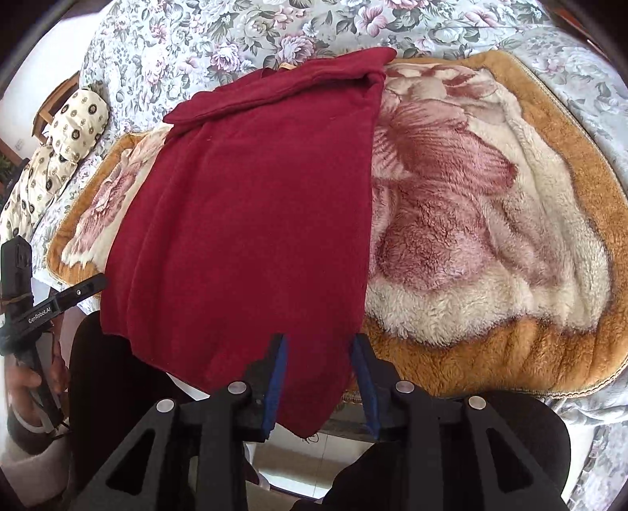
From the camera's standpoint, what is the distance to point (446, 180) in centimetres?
14.0

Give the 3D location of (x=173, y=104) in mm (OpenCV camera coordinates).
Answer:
(-367, -410, 473)

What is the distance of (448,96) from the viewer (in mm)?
199

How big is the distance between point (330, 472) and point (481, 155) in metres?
0.67

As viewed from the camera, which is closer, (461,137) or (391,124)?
(461,137)

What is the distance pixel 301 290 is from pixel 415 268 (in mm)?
67

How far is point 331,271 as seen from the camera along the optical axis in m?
0.14

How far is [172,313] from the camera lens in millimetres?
168

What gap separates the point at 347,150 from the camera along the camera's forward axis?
0.568 ft

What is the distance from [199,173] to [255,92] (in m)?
0.17

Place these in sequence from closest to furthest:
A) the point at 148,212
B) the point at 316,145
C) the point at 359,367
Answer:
1. the point at 359,367
2. the point at 316,145
3. the point at 148,212

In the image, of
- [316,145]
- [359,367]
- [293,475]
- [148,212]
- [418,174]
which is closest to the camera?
[359,367]

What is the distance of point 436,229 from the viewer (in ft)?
0.43

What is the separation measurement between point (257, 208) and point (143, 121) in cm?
69.2

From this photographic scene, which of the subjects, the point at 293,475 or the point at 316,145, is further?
the point at 293,475

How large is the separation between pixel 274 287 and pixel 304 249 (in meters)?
0.03

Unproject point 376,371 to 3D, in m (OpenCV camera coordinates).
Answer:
(0.024, 0.044, 0.083)

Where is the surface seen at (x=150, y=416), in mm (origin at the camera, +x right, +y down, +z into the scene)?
(-53, 49, 51)

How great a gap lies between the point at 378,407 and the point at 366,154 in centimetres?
15.9

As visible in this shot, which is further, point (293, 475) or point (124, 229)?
point (293, 475)

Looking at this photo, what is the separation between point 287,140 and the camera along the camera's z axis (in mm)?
209

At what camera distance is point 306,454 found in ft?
1.51

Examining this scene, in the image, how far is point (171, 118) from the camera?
12.94 inches
